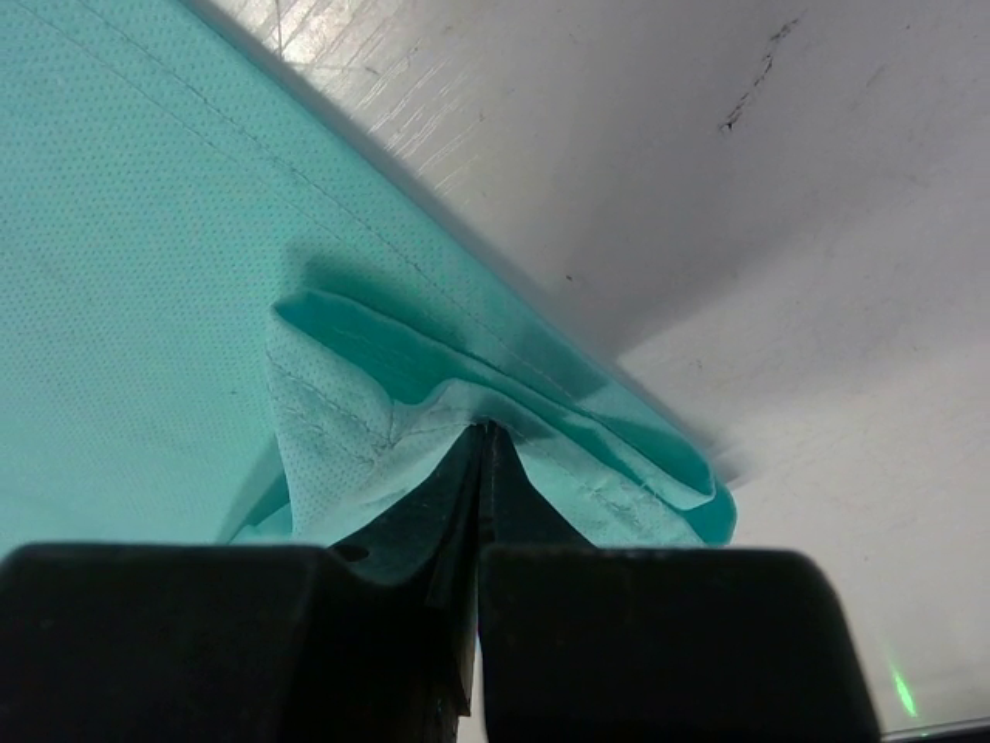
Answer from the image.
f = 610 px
the cloth at column 252, row 344 fingertip range (centimeters) = 5.9
